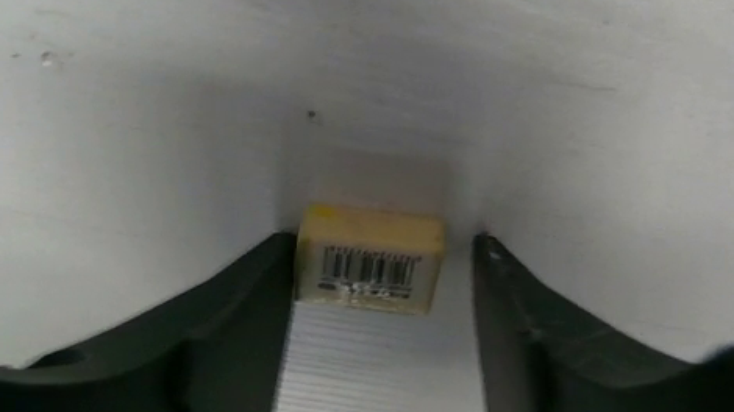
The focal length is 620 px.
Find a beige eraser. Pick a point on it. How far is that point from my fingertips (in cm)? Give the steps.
Where the fingertips would meet: pixel (381, 248), depth ≈ 14.9 cm
Beige eraser: pixel (361, 258), depth ≈ 13.6 cm
Ahead = object depth − fingertip depth = 13.6 − 14.9 = -1.3 cm
Right of the fingertips ≈ -0.4 cm
Down from the fingertips ≈ 0.1 cm
Straight-line distance = √(ahead² + right² + down²) = √((-1.3)² + (-0.4)² + 0.1²) = 1.4 cm
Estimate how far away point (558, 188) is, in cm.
13.9
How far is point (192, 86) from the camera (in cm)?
12.6
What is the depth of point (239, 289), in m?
0.105
